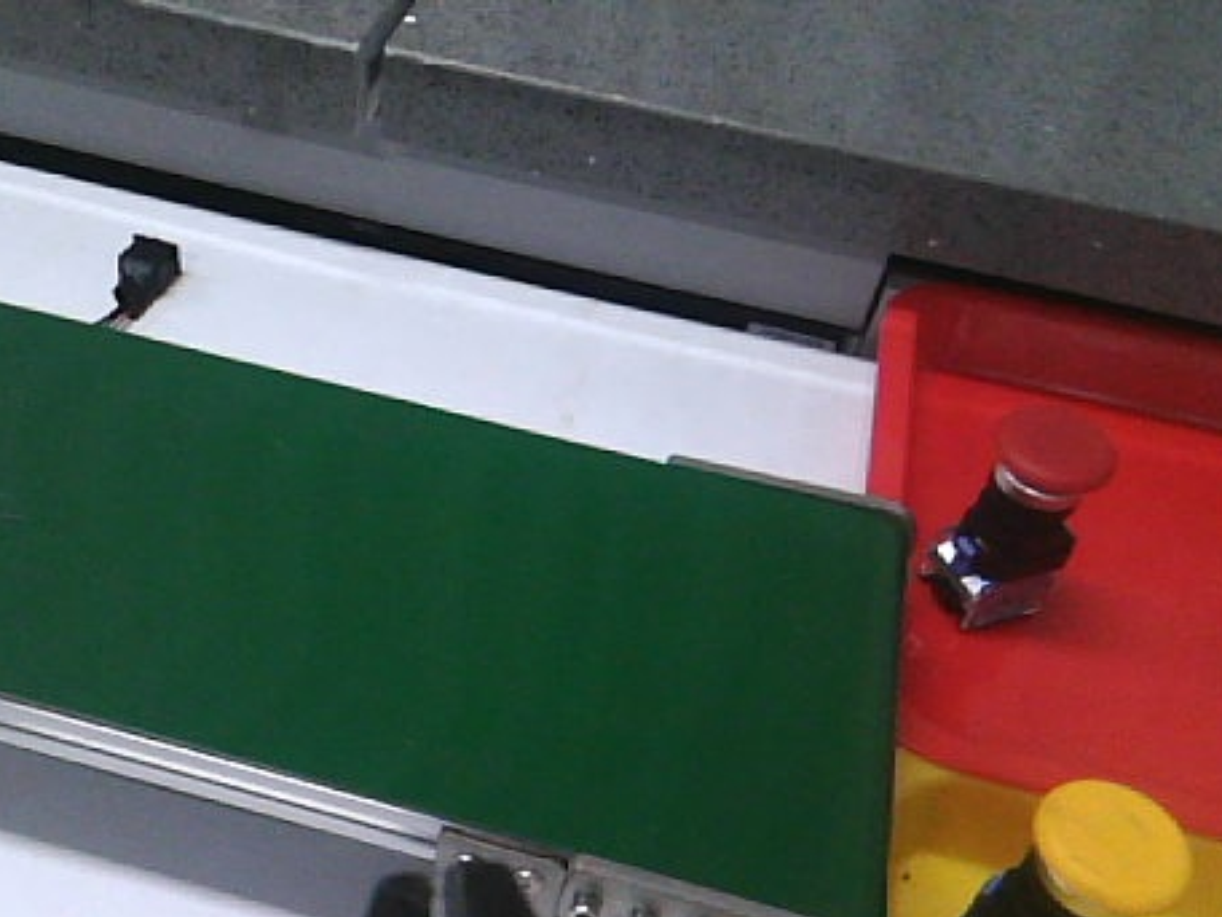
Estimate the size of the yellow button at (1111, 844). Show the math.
Actual span: about 3.5 cm
Opposite edges: (1080, 782), (1145, 912)
Apparent span = sqrt((1145 - 1080)^2 + (912 - 782)^2) = 145 px
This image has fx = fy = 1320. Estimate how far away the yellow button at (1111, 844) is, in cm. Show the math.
Depth = focal length * actual span / apparent span = 1320 * 3.5 / 145 = 31.9 cm
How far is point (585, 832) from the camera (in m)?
0.333
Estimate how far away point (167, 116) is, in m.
0.588
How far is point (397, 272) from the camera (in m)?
0.591
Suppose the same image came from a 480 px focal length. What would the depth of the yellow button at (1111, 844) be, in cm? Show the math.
Depth = focal length * actual span / apparent span = 480 * 3.5 / 145 = 11.6 cm
